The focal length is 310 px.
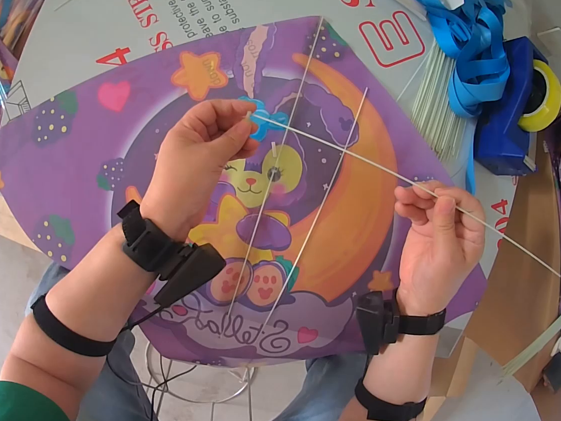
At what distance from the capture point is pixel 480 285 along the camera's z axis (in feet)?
1.407

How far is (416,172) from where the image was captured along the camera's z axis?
1.199ft

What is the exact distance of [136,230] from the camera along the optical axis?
229mm

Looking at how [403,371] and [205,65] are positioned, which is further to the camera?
[205,65]

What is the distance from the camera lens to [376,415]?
282mm

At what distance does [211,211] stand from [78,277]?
0.170 meters

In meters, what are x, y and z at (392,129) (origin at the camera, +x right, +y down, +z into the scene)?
(0.143, -0.103, 0.363)

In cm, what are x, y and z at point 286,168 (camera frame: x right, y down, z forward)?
(0.8, -4.8, 35.4)

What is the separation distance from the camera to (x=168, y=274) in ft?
0.823

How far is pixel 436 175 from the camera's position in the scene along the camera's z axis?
0.360 meters

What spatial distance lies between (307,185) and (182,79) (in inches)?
7.56

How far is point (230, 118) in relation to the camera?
0.928ft

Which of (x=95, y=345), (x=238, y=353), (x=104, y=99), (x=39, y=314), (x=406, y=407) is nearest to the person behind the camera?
(x=39, y=314)

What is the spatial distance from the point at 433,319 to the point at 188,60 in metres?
0.383

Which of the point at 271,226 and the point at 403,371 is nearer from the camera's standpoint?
the point at 403,371

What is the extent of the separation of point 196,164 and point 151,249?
78 millimetres

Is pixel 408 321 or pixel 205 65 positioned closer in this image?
pixel 408 321

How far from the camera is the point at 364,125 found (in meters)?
0.360

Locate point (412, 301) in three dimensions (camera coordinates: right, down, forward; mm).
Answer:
(133, 86, 275)

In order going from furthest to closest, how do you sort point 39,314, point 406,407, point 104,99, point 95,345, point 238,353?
1. point 238,353
2. point 104,99
3. point 406,407
4. point 95,345
5. point 39,314

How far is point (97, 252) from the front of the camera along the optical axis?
0.228 m

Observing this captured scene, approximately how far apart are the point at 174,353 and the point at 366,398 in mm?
269

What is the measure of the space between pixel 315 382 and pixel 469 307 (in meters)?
0.289
